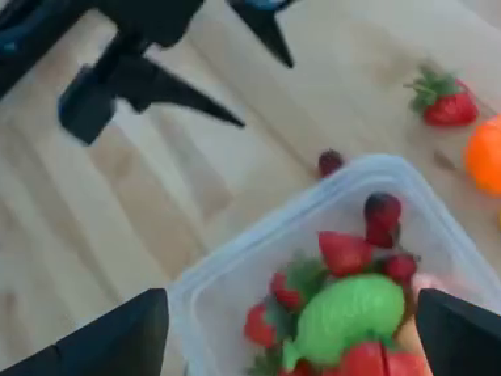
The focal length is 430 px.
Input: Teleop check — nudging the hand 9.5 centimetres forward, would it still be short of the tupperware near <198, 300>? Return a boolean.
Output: true
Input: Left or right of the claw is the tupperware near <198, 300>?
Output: Going by the photo, left.
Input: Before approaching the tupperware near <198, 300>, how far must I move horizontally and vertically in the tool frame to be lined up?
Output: You'd move 6.2 centimetres left and 10.7 centimetres down.
